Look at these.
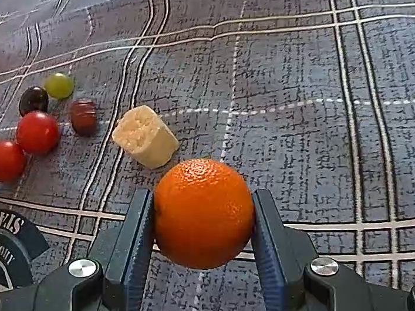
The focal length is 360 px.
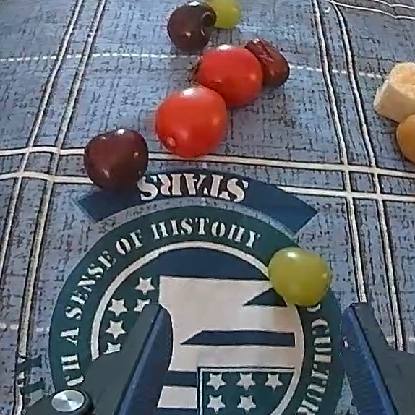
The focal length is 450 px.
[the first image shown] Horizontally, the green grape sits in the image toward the left.
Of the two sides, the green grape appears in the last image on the right.
